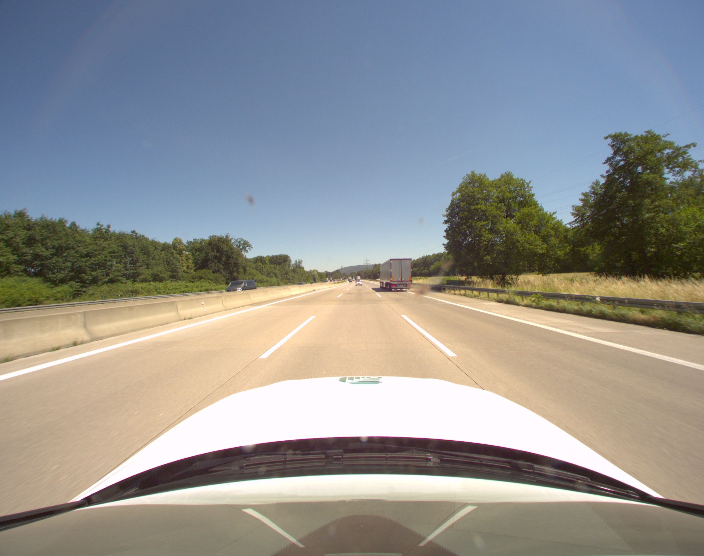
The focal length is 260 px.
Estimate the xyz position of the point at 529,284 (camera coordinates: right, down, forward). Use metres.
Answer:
(11.47, 0.56, 17.51)

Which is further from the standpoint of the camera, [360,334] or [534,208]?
[534,208]

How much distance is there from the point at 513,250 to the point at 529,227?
2.65 metres

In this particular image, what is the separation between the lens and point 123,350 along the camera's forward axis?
6058mm

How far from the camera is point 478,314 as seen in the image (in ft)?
35.3

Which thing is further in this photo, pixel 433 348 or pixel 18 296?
pixel 18 296

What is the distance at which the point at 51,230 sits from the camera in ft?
148

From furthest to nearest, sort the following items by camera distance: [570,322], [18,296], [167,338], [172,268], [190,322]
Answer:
[172,268] → [18,296] → [190,322] → [570,322] → [167,338]

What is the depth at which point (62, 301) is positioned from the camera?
26.9m

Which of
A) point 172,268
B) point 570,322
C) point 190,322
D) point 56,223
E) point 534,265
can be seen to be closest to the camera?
point 570,322

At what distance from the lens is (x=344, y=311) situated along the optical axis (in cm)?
1276

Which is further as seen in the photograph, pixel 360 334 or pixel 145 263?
pixel 145 263

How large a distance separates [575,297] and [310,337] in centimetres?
1144

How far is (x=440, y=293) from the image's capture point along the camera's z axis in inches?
1013

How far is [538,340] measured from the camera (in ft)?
20.5

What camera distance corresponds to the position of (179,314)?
10.6m

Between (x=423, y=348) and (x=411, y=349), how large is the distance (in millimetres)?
349

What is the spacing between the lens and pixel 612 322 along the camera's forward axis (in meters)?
8.50

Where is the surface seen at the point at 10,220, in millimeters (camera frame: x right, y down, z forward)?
(-55274, -8838, 42033)

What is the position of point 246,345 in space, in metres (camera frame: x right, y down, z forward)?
(-2.63, 1.63, 6.26)

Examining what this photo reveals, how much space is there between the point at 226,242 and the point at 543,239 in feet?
260

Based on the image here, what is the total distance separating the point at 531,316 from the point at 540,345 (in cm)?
504

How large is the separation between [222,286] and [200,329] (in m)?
61.9
